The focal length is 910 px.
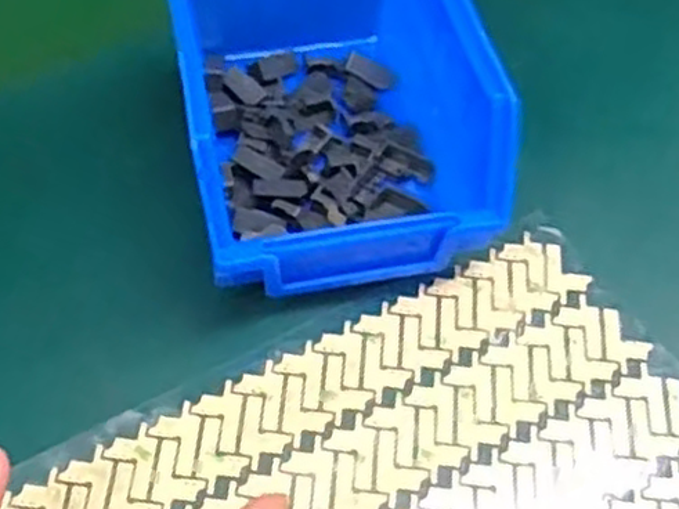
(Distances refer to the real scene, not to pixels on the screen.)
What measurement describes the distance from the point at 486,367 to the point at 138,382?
0.411 feet

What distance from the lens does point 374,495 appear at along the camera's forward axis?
0.302 m

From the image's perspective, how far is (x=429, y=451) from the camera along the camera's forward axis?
31.3 cm

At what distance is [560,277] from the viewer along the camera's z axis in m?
0.358

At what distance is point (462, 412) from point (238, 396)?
7.9 centimetres

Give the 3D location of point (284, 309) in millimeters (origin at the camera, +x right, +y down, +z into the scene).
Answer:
(-21, 21, 342)

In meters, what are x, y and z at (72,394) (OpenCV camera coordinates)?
(-0.095, 0.050, 0.316)

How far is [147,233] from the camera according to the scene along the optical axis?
14.28 inches

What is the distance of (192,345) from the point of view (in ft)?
1.085

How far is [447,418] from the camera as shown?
1.053 ft

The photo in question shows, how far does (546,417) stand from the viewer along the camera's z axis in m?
0.325

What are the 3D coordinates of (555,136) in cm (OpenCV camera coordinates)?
(9.0, -4.9, 39.9)

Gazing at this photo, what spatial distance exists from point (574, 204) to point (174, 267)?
164 millimetres

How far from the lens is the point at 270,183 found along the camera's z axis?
357 millimetres

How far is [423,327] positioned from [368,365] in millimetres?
27

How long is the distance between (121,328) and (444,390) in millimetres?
121

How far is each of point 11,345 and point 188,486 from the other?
3.48 inches

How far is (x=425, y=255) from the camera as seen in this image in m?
0.336
